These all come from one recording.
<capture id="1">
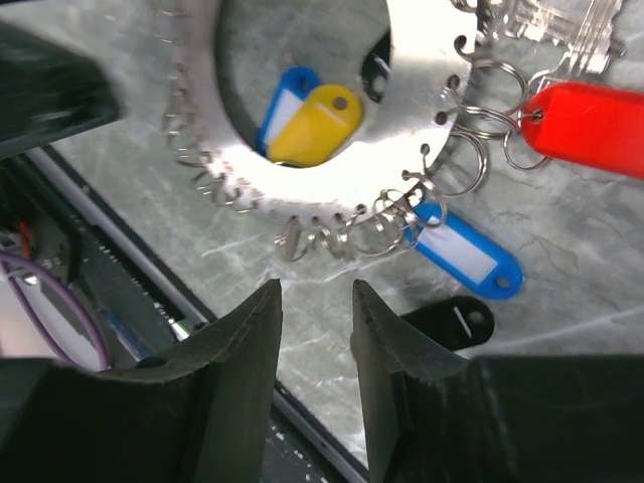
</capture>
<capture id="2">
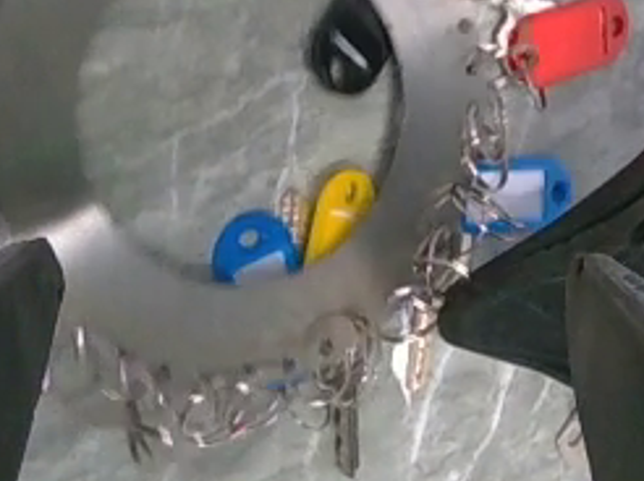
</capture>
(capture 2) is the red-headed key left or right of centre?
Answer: right
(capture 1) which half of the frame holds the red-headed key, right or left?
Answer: right
